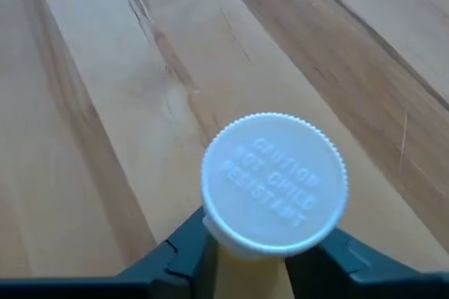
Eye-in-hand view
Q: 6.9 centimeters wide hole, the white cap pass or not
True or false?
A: True.
